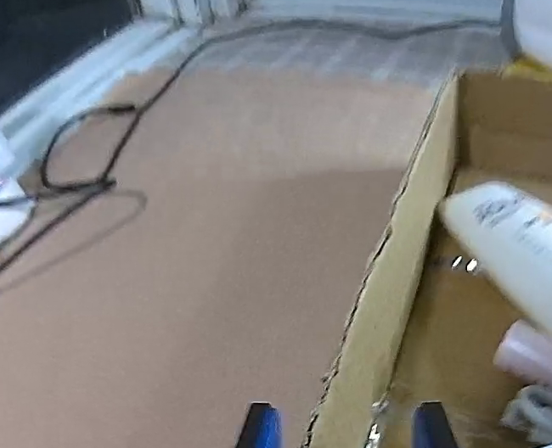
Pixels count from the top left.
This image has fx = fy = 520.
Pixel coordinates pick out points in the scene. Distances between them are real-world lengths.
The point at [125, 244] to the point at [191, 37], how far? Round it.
32 centimeters
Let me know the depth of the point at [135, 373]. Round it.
23 centimeters
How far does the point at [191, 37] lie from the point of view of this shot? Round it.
54 centimeters
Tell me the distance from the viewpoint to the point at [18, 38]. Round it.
43 centimeters
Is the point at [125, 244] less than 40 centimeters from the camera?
Yep
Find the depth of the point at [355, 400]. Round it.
15 centimeters
